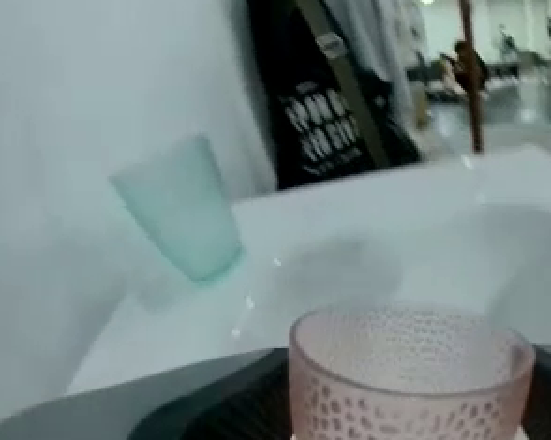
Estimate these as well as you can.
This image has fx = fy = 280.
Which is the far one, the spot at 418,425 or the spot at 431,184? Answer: spot at 431,184
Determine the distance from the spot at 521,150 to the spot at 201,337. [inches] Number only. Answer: 13.6
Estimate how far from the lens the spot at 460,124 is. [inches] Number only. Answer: 99.4
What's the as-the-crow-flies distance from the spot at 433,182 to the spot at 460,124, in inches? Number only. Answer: 121.6
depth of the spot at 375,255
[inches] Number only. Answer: 8.5
